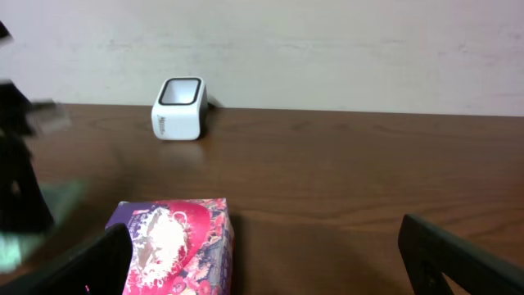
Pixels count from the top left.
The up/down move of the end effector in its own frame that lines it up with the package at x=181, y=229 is 9.7 cm down.
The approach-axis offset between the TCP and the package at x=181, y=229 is 11.5 cm.
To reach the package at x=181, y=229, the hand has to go left.
